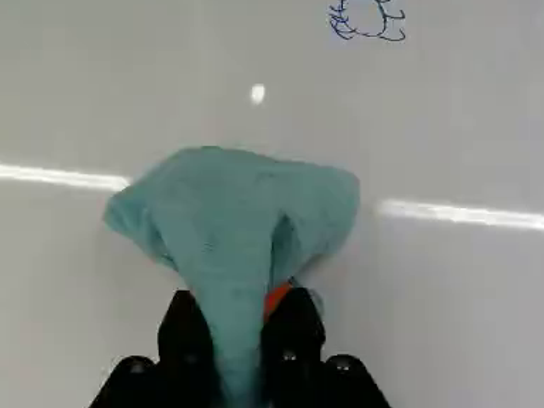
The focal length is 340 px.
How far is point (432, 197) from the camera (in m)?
0.270
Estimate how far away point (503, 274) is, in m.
0.245
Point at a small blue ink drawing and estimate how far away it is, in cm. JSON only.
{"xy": [366, 13], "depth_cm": 34.6}
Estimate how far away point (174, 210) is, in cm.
20.5
